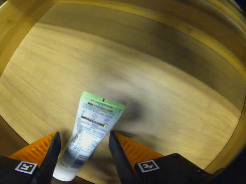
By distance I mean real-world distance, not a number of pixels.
Distance, the spot at pixel <64, 4> to the spot at pixel <139, 9>?
Answer:
roughly 165 mm
What's the depth to the spot at pixel <139, 9>?
Answer:
roughly 161 mm
Estimate how far the spot at pixel <145, 144> lies from the spot at pixel <165, 19> in the physical scene.
Answer:
roughly 211 mm
From this vantage point, how far off is the spot at pixel <64, 4>?
Answer:
roughly 182 mm
Estimate the camera's range to the spot at pixel <145, 144>.
Answer:
roughly 147 mm
